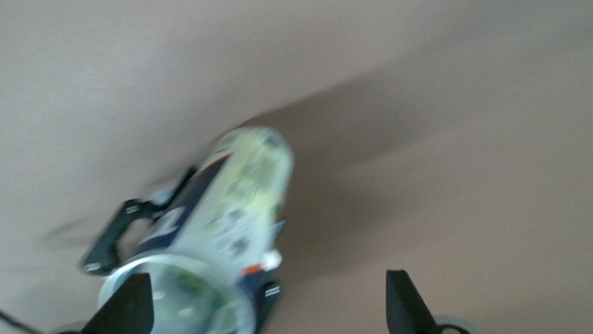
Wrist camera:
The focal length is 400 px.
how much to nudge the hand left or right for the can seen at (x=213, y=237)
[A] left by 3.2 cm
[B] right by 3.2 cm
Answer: [A]
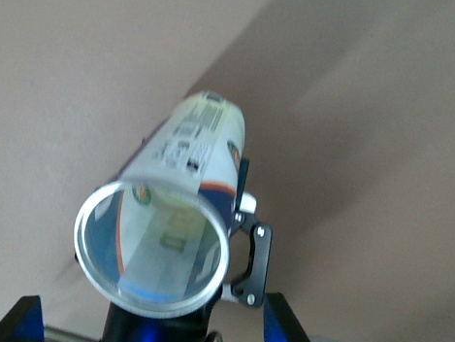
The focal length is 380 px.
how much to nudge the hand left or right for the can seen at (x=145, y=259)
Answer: Left by 0.8 cm.
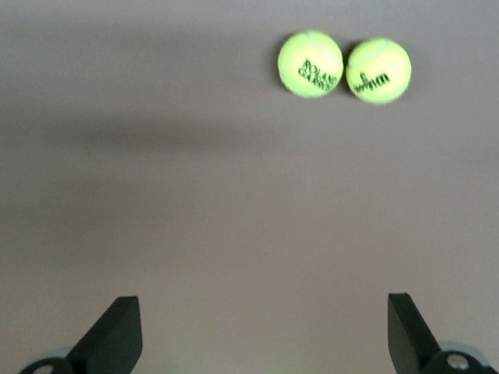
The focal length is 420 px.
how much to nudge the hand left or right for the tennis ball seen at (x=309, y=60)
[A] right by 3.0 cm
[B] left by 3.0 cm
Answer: [A]
